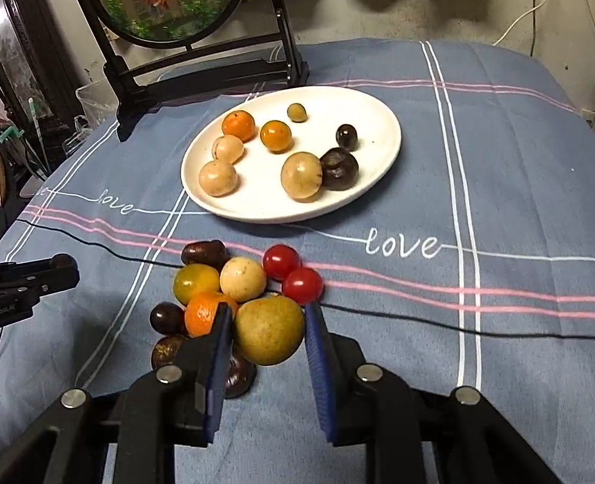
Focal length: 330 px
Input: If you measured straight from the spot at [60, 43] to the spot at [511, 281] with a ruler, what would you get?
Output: 1881 millimeters
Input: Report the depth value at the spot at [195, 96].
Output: 571 millimeters
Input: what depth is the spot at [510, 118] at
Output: 329 millimeters
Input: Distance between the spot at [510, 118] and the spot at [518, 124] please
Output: 16 millimeters
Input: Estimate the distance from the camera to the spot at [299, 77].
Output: 471 millimeters
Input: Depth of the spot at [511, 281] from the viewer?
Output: 220 millimeters
